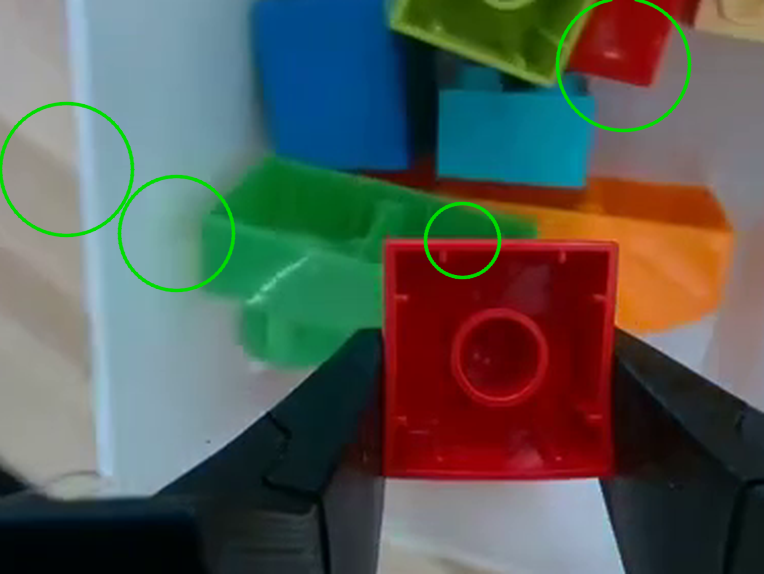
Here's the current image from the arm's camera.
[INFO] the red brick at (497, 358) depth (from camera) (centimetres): 9.3
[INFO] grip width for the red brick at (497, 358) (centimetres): 3.1
